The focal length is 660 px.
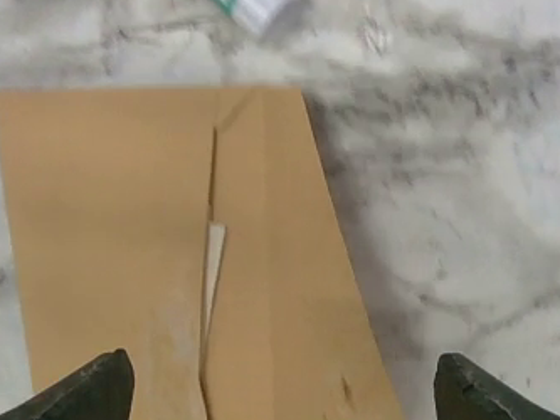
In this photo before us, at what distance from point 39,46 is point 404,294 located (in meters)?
0.164

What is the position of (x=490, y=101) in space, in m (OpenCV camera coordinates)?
(0.066, -0.034, 0.210)

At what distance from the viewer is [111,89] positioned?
0.250 meters

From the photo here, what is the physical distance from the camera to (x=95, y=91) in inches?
9.94

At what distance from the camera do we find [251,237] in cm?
24.0

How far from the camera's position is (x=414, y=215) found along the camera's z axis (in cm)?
22.3

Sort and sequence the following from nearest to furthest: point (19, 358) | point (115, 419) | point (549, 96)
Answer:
point (115, 419)
point (549, 96)
point (19, 358)

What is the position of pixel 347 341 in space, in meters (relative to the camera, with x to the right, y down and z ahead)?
(0.024, 0.047, 0.233)

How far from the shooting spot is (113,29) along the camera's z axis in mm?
247

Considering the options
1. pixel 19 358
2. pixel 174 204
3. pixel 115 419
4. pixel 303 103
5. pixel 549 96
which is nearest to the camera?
pixel 115 419

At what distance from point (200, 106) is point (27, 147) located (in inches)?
3.01

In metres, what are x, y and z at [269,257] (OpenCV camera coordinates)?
(-0.004, 0.018, 0.239)

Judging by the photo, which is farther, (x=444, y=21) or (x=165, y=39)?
(x=165, y=39)

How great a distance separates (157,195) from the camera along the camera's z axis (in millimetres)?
250

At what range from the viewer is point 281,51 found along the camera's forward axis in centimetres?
22.9

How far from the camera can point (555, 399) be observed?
218mm

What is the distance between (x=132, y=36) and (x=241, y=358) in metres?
0.124

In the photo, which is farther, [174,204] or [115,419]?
[174,204]

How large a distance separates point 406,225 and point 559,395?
0.079 m

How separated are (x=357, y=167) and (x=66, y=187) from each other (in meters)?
0.115

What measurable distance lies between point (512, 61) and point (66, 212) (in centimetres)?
17.3

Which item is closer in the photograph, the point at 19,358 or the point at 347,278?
the point at 347,278

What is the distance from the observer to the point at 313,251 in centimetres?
23.2
